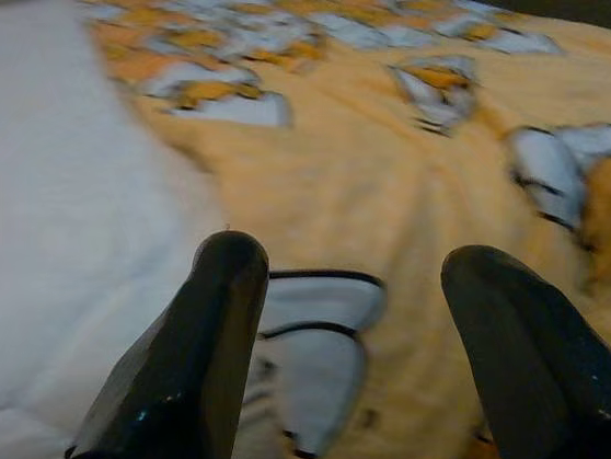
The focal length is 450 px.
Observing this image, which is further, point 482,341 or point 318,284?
point 318,284

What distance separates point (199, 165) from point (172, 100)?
0.137 meters

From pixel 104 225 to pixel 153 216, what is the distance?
3.8 centimetres

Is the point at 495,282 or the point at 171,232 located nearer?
the point at 495,282

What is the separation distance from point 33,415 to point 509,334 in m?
0.294

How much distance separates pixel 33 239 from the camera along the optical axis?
1.143ft

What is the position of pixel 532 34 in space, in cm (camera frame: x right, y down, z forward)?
(38.1, -32.7, 72.9)

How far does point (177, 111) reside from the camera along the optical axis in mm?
481

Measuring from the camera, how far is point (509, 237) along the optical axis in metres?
0.383

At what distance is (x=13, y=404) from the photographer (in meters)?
0.271

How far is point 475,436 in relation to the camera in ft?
1.306

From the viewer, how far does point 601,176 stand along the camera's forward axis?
0.433m

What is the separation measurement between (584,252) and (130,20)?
2.766ft

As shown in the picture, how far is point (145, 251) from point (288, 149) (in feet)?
0.471

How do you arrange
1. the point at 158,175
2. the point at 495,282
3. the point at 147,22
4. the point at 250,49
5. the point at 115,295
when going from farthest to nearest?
1. the point at 147,22
2. the point at 250,49
3. the point at 158,175
4. the point at 115,295
5. the point at 495,282

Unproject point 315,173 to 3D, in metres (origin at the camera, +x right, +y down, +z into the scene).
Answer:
(0.009, -0.046, 0.370)

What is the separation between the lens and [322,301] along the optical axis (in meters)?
0.326

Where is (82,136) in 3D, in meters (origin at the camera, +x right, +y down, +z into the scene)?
(-0.236, -0.099, 0.481)

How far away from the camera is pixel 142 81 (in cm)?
56.8

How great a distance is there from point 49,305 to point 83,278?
2.7cm

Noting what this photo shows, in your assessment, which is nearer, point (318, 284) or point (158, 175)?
point (318, 284)

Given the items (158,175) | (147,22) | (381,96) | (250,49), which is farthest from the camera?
(147,22)

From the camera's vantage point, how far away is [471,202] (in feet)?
1.271
